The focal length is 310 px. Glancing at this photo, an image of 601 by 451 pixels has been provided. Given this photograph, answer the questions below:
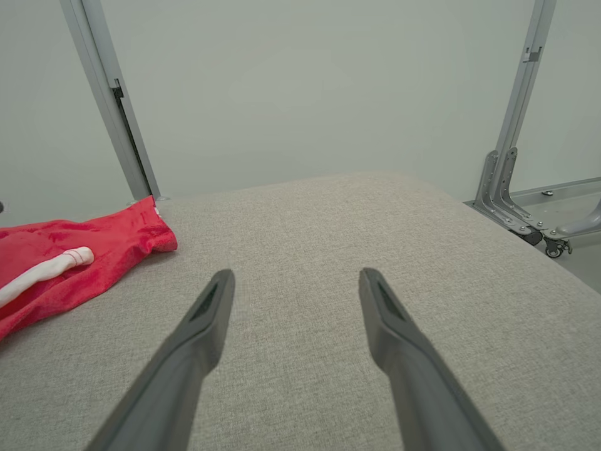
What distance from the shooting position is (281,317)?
0.230m

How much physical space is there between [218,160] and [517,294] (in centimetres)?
69.2

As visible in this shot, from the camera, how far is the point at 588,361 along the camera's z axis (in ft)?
0.647

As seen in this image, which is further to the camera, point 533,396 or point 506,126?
point 506,126

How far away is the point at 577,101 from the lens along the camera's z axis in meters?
0.959

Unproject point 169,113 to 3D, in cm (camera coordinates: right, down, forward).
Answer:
(-29.5, -25.2, 71.0)

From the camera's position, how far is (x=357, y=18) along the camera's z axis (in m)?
0.717

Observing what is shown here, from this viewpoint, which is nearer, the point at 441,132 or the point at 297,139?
the point at 297,139

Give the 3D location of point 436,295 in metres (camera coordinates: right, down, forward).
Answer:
(0.110, 0.057, 0.251)

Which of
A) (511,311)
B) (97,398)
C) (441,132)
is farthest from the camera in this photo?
(441,132)

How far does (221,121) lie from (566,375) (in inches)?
29.18

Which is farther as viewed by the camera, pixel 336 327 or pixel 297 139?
pixel 297 139

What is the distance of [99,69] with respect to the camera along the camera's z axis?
64.1 cm

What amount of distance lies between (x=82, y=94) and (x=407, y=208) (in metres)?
0.691

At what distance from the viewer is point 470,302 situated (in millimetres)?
244

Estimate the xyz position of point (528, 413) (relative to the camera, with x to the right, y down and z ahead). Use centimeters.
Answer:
(13.0, 10.7, 16.8)

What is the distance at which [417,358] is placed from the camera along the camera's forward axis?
0.231 feet

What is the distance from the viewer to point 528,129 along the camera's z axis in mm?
967

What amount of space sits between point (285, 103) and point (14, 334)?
0.682 metres

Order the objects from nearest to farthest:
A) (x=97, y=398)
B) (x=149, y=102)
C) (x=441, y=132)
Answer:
(x=97, y=398) < (x=149, y=102) < (x=441, y=132)

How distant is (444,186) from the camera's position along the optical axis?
993 mm

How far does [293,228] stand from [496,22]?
0.829 meters

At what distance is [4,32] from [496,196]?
1328 mm
